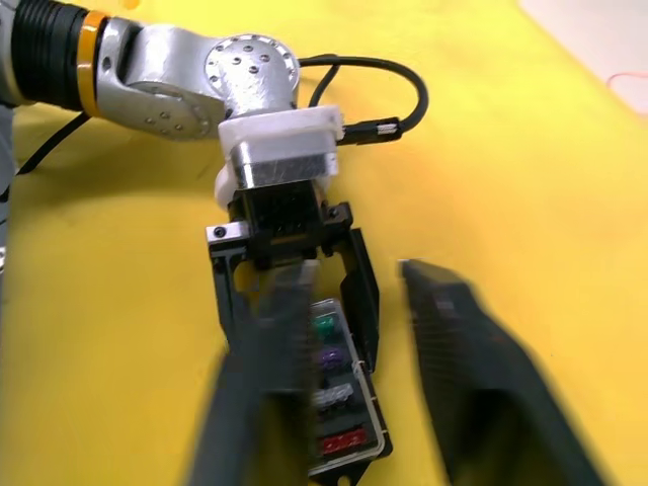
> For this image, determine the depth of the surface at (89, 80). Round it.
about 0.21 meters
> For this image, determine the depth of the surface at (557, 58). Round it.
about 0.39 meters
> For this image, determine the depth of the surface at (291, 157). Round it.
about 0.17 meters
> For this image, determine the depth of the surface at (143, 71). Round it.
about 0.21 meters
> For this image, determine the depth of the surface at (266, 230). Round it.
about 0.19 meters
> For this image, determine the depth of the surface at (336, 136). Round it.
about 0.18 meters
